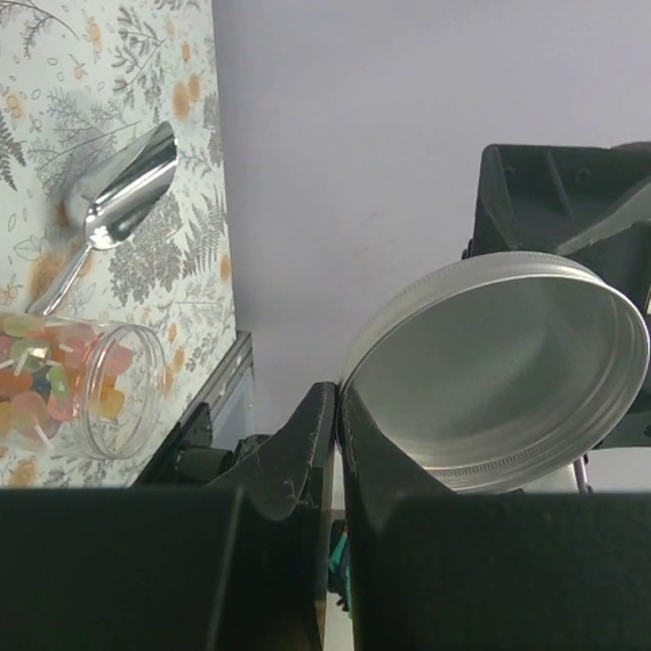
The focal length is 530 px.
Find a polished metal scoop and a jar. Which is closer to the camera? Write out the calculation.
Polished metal scoop: at (110, 200), depth ≈ 38.5 cm
Jar: at (56, 385), depth ≈ 31.0 cm
Comparison: 31.0 < 38.5
Answer: jar
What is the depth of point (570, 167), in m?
0.214
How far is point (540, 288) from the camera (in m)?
0.135
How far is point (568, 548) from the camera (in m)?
0.032
